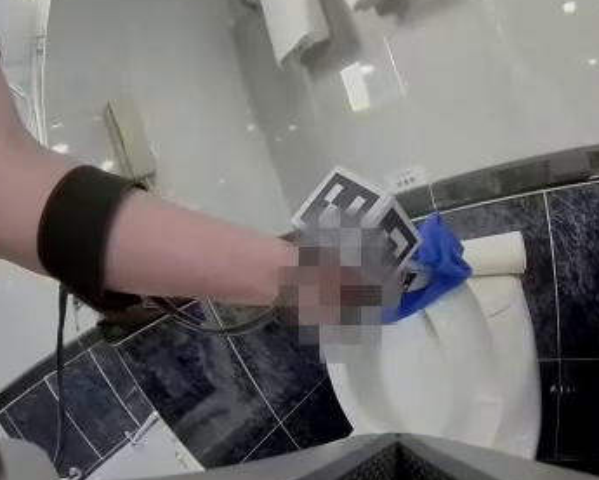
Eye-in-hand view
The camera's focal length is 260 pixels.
Input: closest to cam between the point at (591, 162) and the point at (427, 94)? Use a full sentence.
Output: Of the point at (591, 162) and the point at (427, 94), the camera is closer to the point at (591, 162).
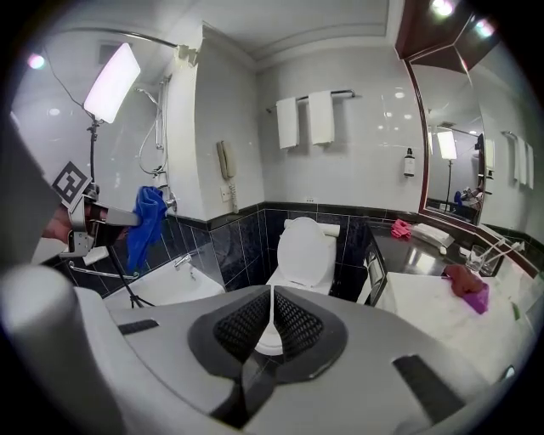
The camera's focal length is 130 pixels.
Input: closest to cam between the point at (323, 236) and the point at (186, 258)? Use a full sentence.
Output: Of the point at (323, 236) and the point at (186, 258), the camera is closer to the point at (323, 236).
